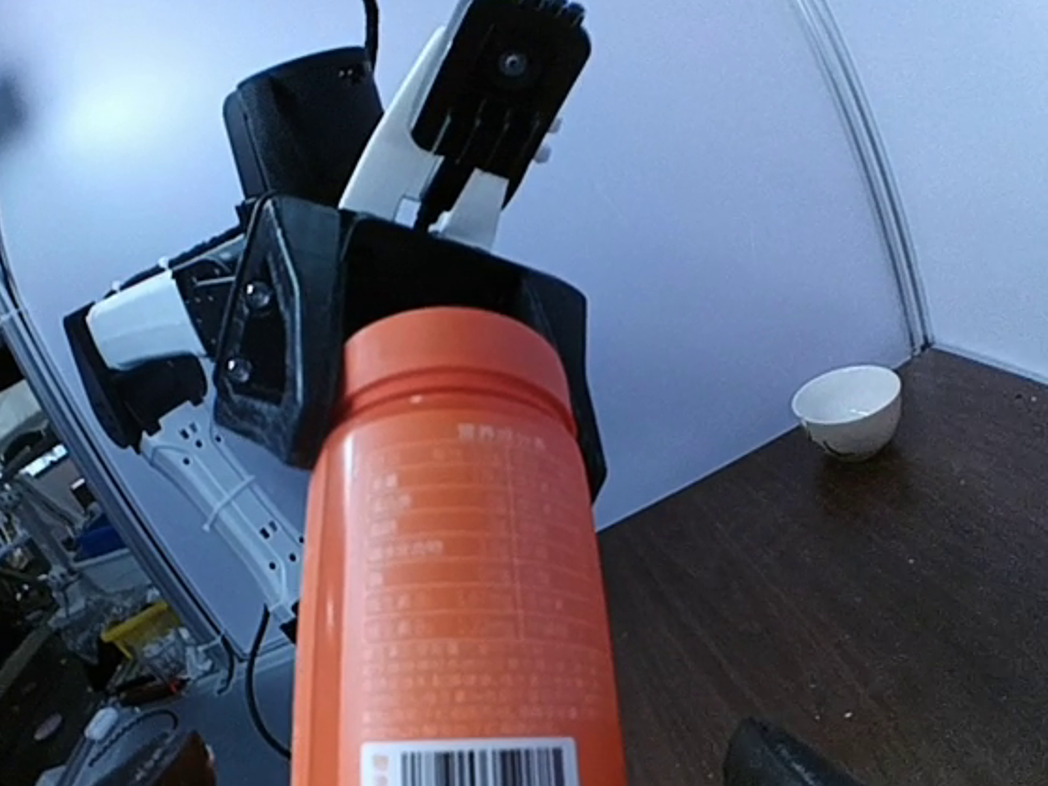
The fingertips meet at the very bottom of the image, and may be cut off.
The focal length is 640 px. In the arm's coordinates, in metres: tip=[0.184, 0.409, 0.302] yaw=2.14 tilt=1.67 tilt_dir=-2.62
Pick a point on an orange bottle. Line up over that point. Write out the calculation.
Orange bottle: at (459, 747)
Going straight down, the gripper lands at: (468, 773)
Error right in the image ≈ 0.008 m
Error up in the image ≈ -0.016 m (measured parallel to the ground, though from here the point appears above the landing spot)
Image right, in the arm's axes = (cos(yaw), sin(yaw)) = (cos(2.14), sin(2.14)) = (-0.539, 0.842)
Image up, in the arm's axes = (-sin(yaw), cos(yaw)) = (-0.842, -0.539)
Move = error right · image right + error up · image up = 0.008 · (-0.539, 0.842) + (-0.016) · (-0.842, -0.539) = (0.009, 0.015) m
New position = tip + move = (0.184, 0.409) + (0.009, 0.015) = (0.193, 0.424) m
Distance to move = √(0.009² + 0.015²) = 0.017 m
Lined up before moving (within 0.02 m)? 0.017 < 0.02, so yes
